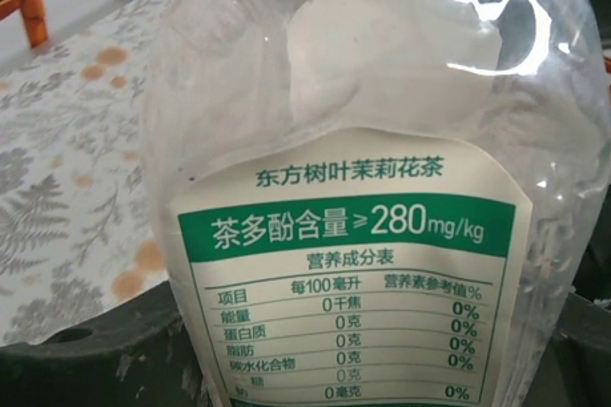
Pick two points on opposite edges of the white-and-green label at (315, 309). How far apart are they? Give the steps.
True size ≈ 4.4 cm
Edges: (200, 309), (511, 309)
Size in the image = 511 − 200 = 311 px
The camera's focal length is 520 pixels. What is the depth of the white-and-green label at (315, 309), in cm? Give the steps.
Distance from the camera = focal length × true size / size in the image = 520 × 4.4 / 311 = 7.4 cm
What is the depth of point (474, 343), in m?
0.08
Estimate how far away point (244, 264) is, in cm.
6.8
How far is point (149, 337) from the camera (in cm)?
6.7
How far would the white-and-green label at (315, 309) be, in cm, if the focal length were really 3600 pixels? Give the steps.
Distance from the camera = focal length × true size / size in the image = 3600 × 4.4 / 311 = 50.9 cm
